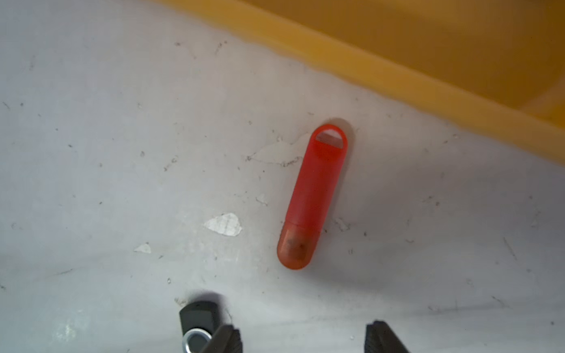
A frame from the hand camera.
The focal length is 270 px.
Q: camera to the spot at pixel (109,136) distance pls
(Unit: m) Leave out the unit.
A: 0.144
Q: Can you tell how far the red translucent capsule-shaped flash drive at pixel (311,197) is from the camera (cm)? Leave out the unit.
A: 12.1
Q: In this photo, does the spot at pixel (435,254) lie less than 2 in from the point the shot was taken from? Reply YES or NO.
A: NO
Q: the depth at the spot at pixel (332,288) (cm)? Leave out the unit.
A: 13.2
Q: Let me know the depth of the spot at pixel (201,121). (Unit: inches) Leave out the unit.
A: 5.3
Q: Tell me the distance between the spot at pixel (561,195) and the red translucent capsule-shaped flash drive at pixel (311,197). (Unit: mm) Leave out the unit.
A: 109
